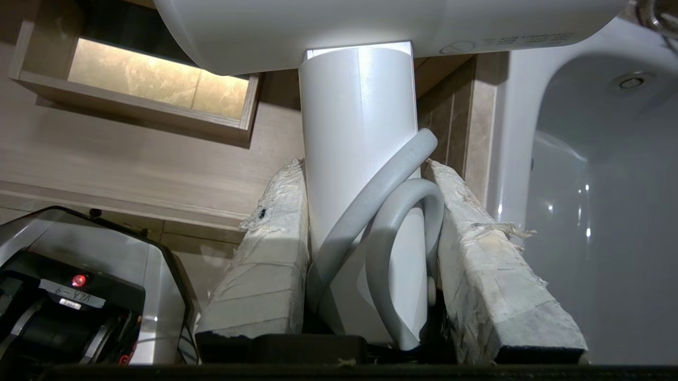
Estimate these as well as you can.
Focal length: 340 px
Operator: which is deeper the surface at 28,39 or the surface at 587,253
Robot: the surface at 587,253
Operator: How far is the surface at 551,211 from where the picture was taken? No need to be exact.
Robot: 1006 millimeters
Operator: More than 1000 millimeters between the camera and the surface at 637,63?
Robot: nope
Operator: From the camera's point of view, is the surface at 187,75 or the surface at 448,119 farther away?
Robot: the surface at 187,75
Operator: the depth at the surface at 32,133? No need to be exact.
Robot: 683 millimeters
Operator: Distance from the surface at 637,63 to the surface at 587,253? No need to be exact.
Robot: 554 millimeters
Operator: distance the surface at 32,133 and the surface at 187,75
No need to be exact.
Robot: 328 millimeters
